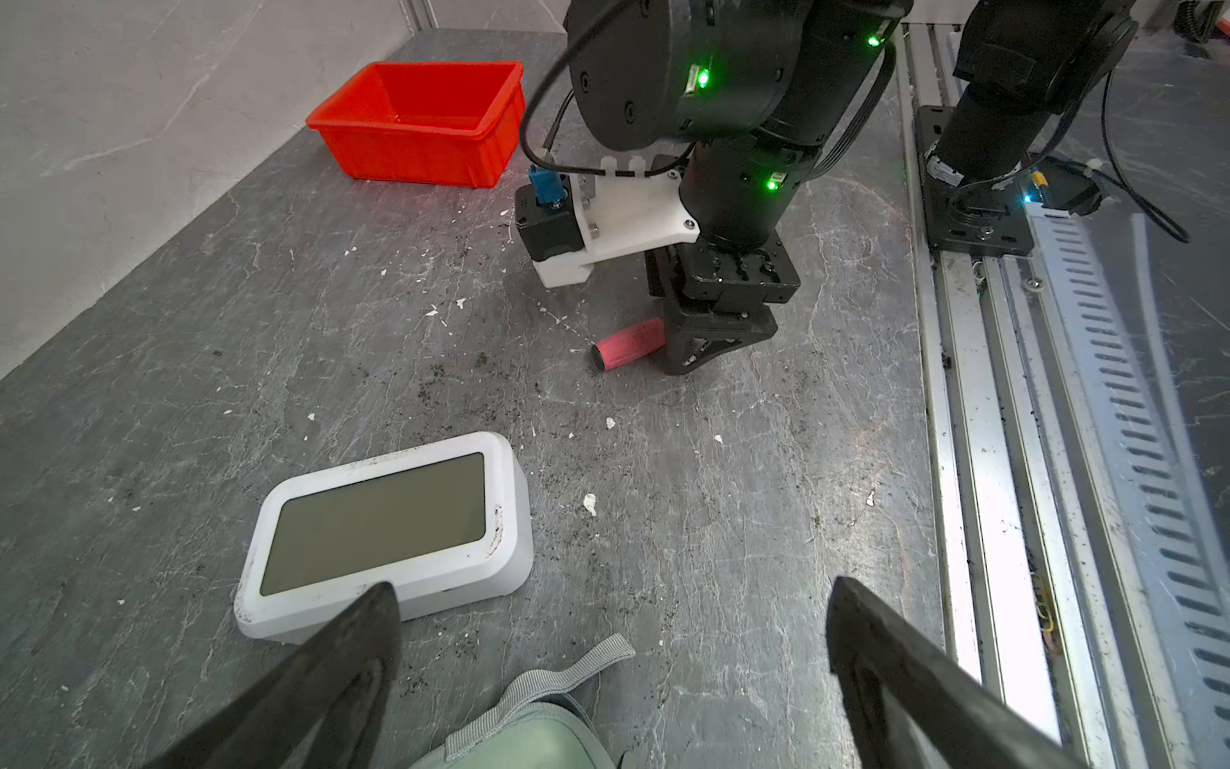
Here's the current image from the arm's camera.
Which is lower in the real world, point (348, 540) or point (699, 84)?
Point (348, 540)
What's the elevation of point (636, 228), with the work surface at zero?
Approximately 0.114m
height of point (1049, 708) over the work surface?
Approximately 0.000m
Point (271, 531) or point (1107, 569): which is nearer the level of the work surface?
Point (1107, 569)
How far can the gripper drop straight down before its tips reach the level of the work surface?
Approximately 0.155m
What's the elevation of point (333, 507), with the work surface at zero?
Approximately 0.047m
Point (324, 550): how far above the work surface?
Approximately 0.047m
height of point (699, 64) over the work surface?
Approximately 0.195m
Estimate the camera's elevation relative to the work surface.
Approximately 0.261m
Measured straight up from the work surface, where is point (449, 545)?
Approximately 0.046m
